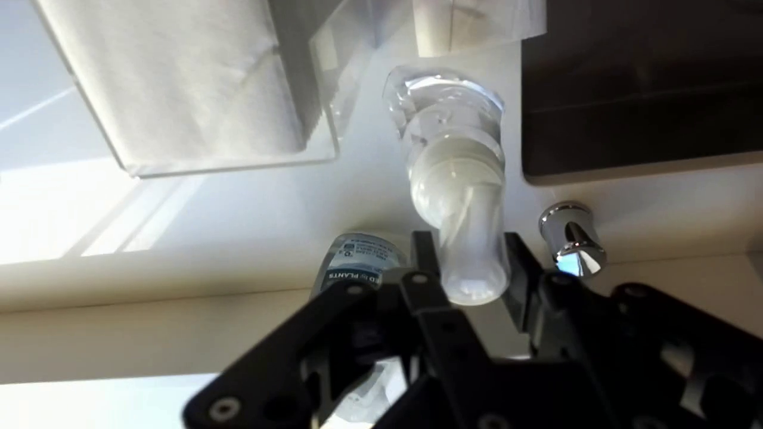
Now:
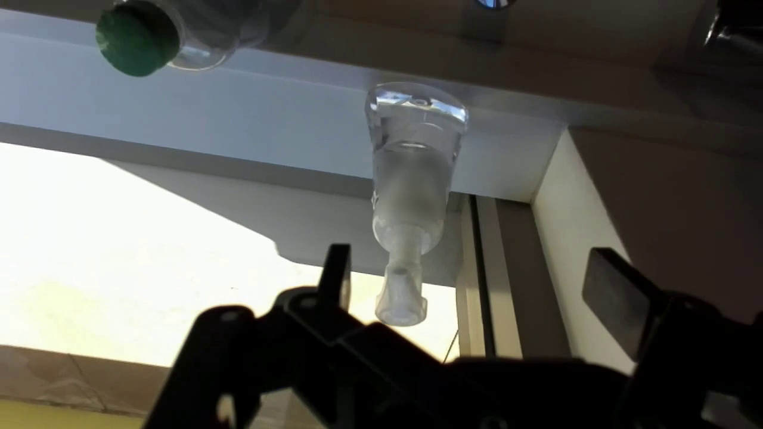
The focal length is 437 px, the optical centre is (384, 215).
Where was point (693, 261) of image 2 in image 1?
out of view
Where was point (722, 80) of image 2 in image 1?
out of view
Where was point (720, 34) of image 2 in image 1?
out of view
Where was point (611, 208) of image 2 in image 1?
out of view
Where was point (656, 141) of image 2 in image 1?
out of view
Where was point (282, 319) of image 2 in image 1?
on the gripper
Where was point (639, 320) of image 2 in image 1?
on the gripper
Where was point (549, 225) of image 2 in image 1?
out of view
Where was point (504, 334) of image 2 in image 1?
out of view
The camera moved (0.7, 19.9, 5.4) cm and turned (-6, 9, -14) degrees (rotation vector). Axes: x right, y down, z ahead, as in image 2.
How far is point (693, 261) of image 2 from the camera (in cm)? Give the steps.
Same point in image 1: out of view, so can't triangulate
Depth: about 24.3 cm
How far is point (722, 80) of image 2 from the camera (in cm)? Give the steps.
Same point in image 1: out of view, so can't triangulate
Depth: about 40.2 cm
